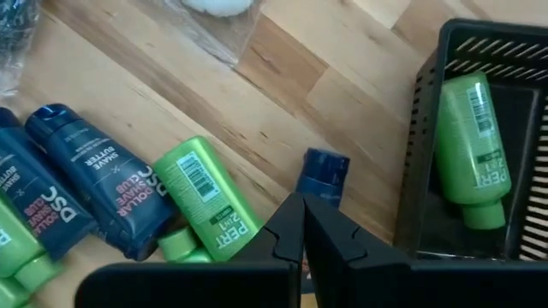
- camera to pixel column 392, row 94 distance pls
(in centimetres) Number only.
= 19.4
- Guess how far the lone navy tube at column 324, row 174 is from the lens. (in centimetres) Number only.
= 17.3
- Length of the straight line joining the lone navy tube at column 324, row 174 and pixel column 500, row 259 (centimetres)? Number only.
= 14.8
